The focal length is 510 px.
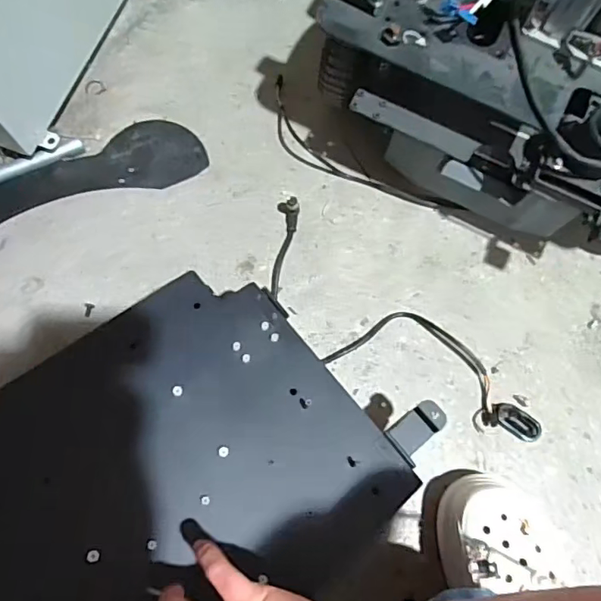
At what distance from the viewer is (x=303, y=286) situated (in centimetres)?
59.3

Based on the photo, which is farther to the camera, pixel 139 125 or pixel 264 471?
pixel 139 125

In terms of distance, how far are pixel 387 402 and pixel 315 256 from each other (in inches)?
7.26

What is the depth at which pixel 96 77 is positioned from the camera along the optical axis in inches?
25.85

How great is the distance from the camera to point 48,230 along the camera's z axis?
0.604 m

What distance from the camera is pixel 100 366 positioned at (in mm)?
438

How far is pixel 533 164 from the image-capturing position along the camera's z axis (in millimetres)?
498

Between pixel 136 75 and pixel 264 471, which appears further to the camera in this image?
pixel 136 75

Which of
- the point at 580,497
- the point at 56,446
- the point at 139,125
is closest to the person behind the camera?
the point at 56,446

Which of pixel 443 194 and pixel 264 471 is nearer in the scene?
pixel 264 471

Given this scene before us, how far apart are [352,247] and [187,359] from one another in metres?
0.251

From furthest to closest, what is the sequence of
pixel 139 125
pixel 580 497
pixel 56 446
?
pixel 139 125 → pixel 580 497 → pixel 56 446

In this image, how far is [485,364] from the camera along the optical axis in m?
0.580

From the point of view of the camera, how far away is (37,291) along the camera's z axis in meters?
0.583

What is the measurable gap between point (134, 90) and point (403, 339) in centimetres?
45.6

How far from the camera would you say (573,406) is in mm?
570

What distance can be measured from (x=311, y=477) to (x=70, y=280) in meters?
0.358

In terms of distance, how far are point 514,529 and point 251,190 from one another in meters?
0.453

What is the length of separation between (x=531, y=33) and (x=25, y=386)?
544 mm

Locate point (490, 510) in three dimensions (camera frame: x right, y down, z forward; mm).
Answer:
(176, 194, 478)

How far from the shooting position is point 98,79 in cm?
65.6

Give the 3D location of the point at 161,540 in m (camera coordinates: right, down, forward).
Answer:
(-0.109, 0.188, 0.398)

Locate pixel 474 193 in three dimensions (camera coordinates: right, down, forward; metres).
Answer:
(0.187, -0.115, 0.559)
